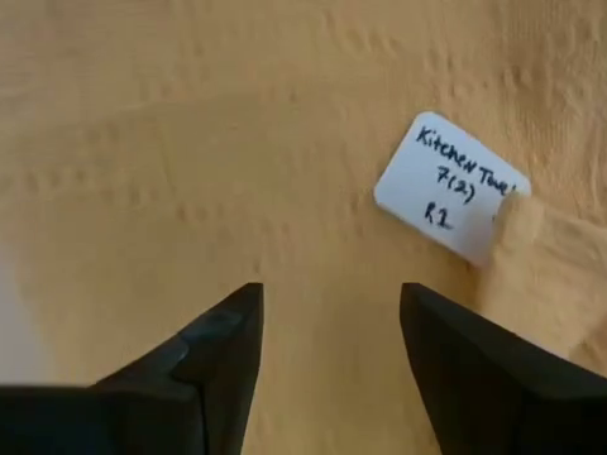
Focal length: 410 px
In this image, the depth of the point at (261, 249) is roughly 15.0 centimeters.
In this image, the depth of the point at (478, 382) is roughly 7.1 centimeters.
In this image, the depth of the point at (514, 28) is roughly 14.9 centimeters.
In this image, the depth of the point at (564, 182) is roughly 16.2 centimeters.
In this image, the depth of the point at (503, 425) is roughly 6.5 centimeters.
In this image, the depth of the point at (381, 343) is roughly 16.3 centimeters.
